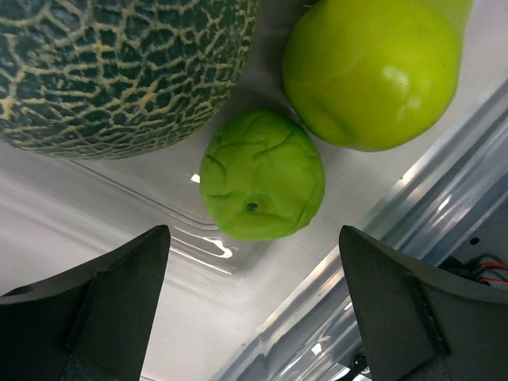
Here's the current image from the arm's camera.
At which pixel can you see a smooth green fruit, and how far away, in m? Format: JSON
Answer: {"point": [373, 71], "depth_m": 0.112}
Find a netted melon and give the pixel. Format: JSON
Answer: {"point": [120, 71]}
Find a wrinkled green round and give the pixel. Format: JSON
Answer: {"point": [263, 175]}
